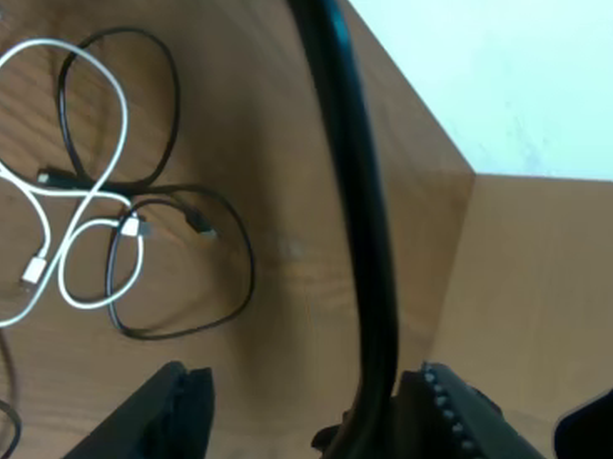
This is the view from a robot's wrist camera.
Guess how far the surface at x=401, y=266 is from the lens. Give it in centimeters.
86.5
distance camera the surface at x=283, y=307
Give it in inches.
25.0
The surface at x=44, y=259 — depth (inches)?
15.6
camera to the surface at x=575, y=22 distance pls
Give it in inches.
22.8
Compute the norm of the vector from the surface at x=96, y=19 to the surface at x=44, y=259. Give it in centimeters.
18.3
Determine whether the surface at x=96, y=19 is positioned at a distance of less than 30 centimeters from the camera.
Nope.
